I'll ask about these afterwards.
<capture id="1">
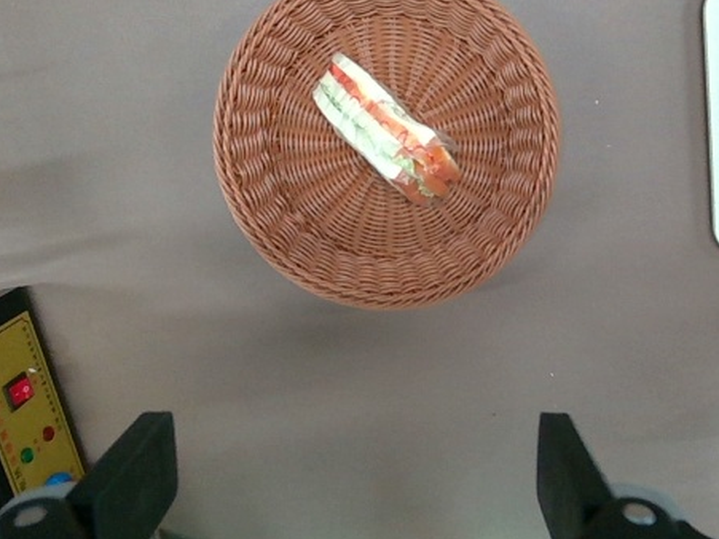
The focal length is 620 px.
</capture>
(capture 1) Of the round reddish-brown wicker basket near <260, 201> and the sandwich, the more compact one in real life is the sandwich.
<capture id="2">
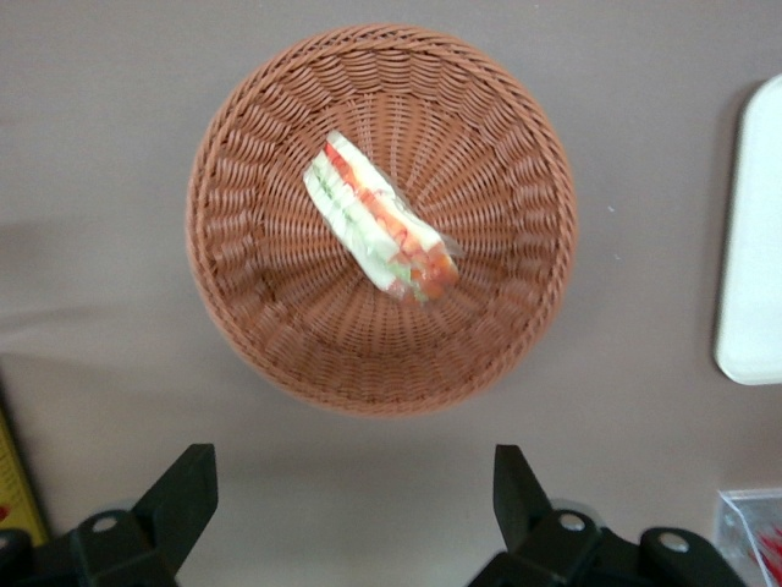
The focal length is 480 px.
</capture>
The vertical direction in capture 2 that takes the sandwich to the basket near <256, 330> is down.
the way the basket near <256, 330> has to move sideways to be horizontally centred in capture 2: right.
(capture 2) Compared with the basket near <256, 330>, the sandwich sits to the right in the photo.
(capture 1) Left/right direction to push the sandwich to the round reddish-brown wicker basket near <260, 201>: left.
